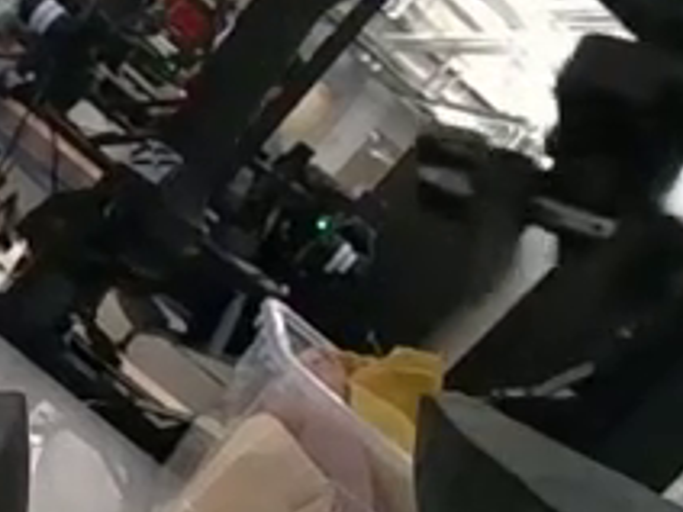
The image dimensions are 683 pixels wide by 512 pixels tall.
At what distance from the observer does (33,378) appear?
709mm

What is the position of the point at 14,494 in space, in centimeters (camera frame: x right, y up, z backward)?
(-2.9, -2.1, -8.9)

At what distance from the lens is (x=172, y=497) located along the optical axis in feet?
2.177

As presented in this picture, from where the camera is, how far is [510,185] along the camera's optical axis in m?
0.573

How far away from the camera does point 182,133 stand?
73.3 centimetres

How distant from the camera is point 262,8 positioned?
0.734 metres

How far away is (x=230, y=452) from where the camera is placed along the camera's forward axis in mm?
621

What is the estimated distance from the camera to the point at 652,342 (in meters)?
0.820

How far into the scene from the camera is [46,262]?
2.471ft

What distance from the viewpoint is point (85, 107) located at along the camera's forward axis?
1.773m

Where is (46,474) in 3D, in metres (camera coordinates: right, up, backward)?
(-0.174, -0.130, -0.598)

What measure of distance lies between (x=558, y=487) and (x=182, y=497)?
1.888ft

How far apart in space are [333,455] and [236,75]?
0.277m

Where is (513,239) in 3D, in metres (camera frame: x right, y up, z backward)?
(0.086, 0.008, -0.573)
